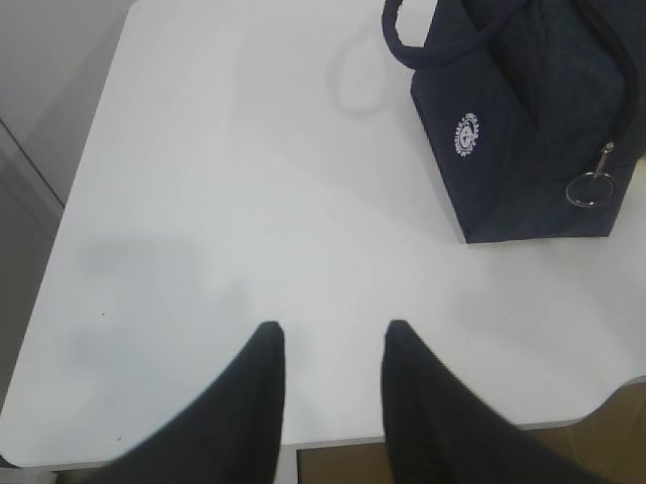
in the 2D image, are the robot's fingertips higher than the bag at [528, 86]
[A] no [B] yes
A

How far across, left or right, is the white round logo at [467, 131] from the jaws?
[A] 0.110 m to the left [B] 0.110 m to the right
B

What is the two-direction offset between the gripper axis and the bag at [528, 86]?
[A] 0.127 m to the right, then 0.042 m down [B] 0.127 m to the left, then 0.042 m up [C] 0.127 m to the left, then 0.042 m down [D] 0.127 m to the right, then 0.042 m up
D

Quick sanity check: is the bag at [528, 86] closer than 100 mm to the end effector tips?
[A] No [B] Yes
A

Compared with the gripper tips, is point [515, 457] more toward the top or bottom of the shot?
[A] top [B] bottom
B

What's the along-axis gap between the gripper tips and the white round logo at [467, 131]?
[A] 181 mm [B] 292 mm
B

